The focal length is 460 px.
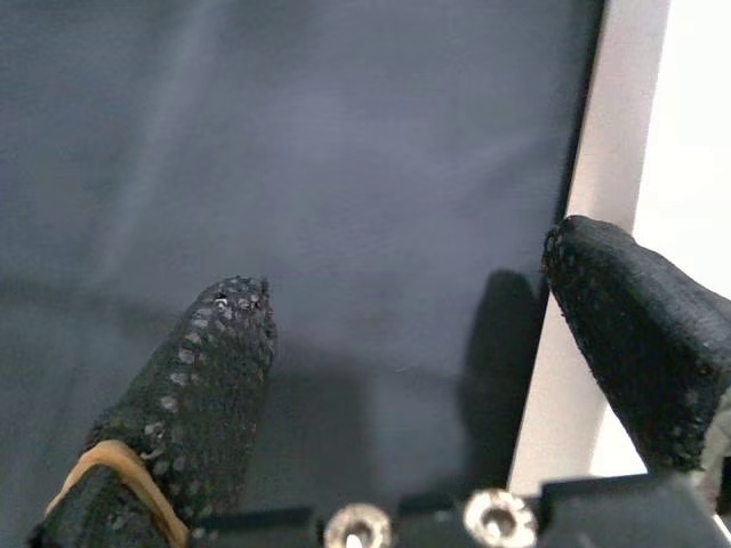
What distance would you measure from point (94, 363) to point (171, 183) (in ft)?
0.197

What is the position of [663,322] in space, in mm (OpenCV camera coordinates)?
(41, 7, 64)

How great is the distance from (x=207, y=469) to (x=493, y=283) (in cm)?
9.1

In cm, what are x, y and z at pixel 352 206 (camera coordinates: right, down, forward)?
(-0.4, -1.9, 14.1)

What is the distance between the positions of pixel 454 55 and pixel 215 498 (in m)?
0.138

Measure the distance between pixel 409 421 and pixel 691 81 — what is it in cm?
10.9

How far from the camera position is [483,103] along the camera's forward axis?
14.3cm

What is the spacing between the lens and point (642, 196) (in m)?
0.101

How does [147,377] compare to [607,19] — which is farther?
[607,19]

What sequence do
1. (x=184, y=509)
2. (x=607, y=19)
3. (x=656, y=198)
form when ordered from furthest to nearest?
(x=607, y=19), (x=656, y=198), (x=184, y=509)

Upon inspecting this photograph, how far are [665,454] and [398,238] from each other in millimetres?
87

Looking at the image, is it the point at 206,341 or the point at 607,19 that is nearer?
the point at 206,341

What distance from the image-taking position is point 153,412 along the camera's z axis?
6.2cm

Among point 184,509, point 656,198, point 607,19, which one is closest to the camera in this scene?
point 184,509

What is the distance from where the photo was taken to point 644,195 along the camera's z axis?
10.1cm

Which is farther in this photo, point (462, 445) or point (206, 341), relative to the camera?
point (462, 445)

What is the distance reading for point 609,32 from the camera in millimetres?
130

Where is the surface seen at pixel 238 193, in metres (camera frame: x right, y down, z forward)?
(-0.040, -0.024, 0.145)

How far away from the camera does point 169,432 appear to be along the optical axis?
0.203 ft

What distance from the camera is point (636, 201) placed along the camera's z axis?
10.1 cm

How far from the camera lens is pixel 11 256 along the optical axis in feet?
0.476

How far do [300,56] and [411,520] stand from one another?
0.464ft

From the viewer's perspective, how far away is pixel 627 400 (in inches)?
2.84
